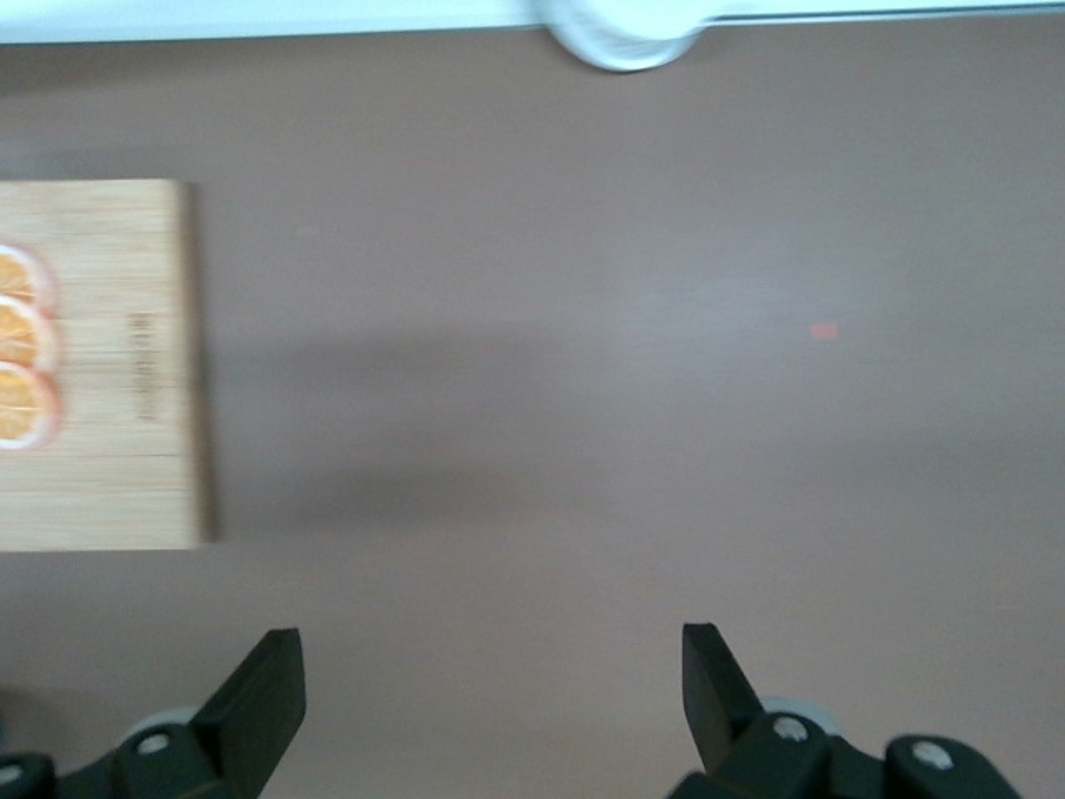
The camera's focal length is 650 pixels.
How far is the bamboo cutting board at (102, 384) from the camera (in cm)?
41.4
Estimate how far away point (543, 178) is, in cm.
40.9
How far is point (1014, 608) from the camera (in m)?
0.430
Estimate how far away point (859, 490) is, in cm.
42.4
